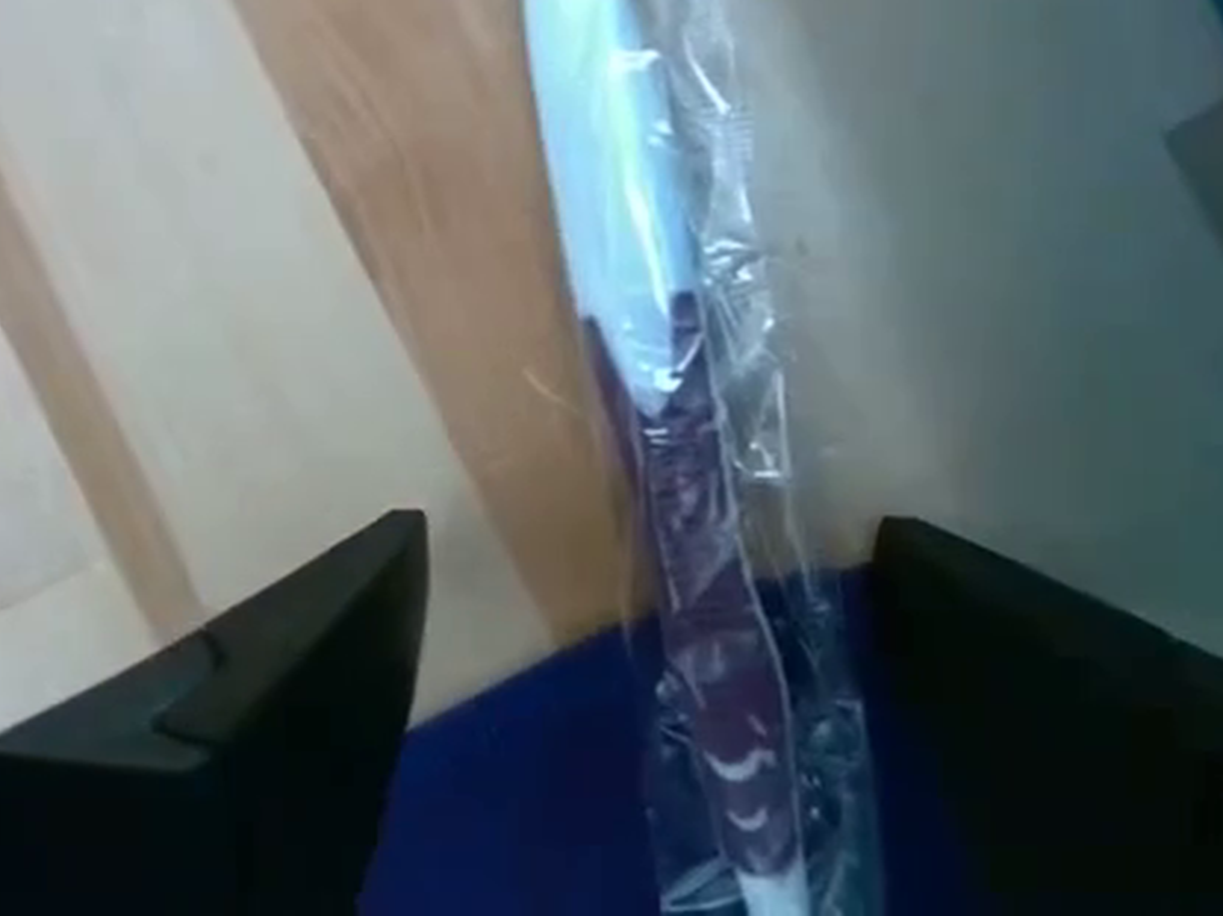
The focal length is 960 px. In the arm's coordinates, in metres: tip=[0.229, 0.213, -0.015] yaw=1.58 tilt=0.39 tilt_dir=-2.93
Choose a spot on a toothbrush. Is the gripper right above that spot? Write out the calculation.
Toothbrush: pixel (620, 198)
Where the gripper would land: (656, 552)
Gap right in the image ≈ -0.004 m
Gap up in the image ≈ 0.039 m
Image right, in the arm's axes = (cos(yaw), sin(yaw)) = (cos(1.58), sin(1.58)) = (-0.009, 1.000)
Image up, in the arm's axes = (-sin(yaw), cos(yaw)) = (-1.000, -0.009)
Move = gap right × image right + gap up × image up = -0.004 × (-0.009, 1.000) + 0.039 × (-1.000, -0.009) = (-0.039, -0.004) m
New position = tip + move = (0.229, 0.213) + (-0.039, -0.004) = (0.190, 0.209) m
Length of the move = √((-0.039)² + (-0.004)²) = 0.039 m
Lined up (within 0.02 m)? 0.039 ≥ 0.02, so no
